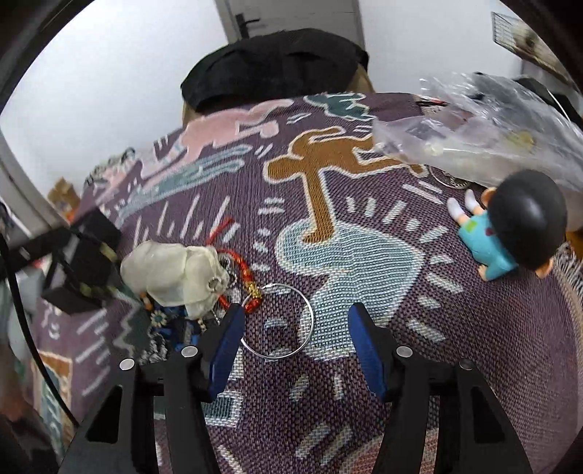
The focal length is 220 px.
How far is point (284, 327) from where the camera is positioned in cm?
14.3

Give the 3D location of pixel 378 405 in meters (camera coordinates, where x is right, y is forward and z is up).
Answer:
(0.048, 0.100, -0.088)

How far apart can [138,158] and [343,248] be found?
18.18 inches

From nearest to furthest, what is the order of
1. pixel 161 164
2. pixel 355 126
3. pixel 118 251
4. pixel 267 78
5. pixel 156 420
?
pixel 156 420
pixel 118 251
pixel 355 126
pixel 161 164
pixel 267 78

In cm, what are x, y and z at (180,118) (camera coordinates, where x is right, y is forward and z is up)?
(-86.1, 131.0, 99.7)

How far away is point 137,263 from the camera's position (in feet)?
0.49

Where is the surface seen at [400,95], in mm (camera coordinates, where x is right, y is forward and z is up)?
(189, 300, 280)

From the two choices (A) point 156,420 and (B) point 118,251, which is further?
(B) point 118,251

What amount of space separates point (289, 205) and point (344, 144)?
0.380 ft

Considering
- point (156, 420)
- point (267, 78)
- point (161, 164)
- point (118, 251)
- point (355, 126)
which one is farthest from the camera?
point (267, 78)

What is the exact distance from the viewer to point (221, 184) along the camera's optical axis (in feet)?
0.81

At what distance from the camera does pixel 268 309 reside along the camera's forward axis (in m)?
0.15

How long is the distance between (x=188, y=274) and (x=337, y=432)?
0.492 ft

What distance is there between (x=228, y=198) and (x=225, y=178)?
0.135 ft

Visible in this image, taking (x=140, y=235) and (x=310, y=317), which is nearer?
(x=310, y=317)

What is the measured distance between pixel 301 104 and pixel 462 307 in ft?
1.19

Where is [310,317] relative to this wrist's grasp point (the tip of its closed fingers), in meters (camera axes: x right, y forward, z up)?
(0.009, 0.013, -0.007)

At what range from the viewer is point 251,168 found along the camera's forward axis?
25.0 cm

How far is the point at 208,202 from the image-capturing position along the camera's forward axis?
9.16 inches

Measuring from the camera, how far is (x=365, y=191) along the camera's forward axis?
19.6 cm

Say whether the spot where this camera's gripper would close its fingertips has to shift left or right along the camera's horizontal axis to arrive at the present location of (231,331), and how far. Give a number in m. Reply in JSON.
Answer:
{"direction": "left", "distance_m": 0.030}

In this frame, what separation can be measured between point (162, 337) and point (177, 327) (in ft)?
0.06

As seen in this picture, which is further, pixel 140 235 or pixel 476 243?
pixel 140 235

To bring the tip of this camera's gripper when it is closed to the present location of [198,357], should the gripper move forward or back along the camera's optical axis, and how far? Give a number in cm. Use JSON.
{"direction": "back", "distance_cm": 5.7}

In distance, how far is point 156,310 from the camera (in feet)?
0.48

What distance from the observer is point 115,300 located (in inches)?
7.14

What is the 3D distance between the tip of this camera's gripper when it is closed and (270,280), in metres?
0.04
